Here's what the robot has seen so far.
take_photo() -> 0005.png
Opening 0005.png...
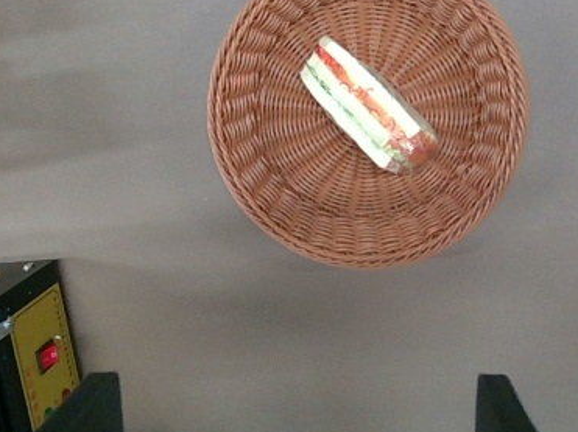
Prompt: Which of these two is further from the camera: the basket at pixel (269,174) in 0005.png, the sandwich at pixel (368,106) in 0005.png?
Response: The basket.

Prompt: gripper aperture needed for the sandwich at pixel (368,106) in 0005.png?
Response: About 5.4 centimetres.

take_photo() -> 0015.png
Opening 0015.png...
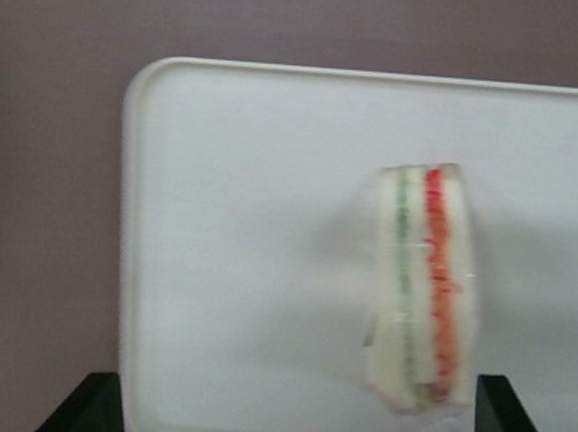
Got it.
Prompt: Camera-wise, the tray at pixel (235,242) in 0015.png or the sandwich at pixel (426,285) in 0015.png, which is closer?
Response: The sandwich.

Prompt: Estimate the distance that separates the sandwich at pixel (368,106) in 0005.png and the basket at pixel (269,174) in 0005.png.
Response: About 14.7 centimetres.

